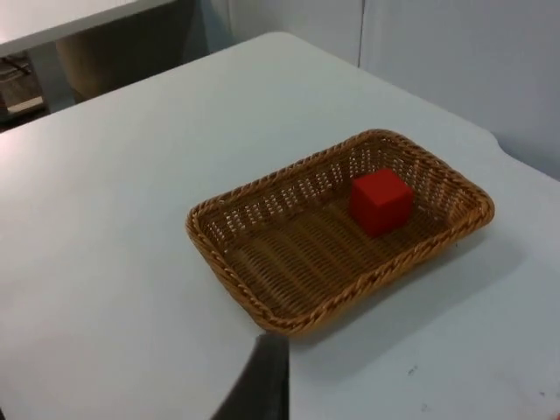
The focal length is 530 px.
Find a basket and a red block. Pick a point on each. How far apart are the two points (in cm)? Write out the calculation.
Basket: pixel (278, 238), depth ≈ 60.4 cm
Red block: pixel (381, 197), depth ≈ 57.0 cm
Gap in the image plane ≈ 11.9 cm
Depth gap = 60.4 - 57.0 = 3.4 cm
Straight-line distance = √(gap in the image plane² + depth gap²) = √(11.9² + 3.4²) = 12.4 cm
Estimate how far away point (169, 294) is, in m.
0.568
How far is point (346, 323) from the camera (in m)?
0.537
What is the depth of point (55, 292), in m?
0.574
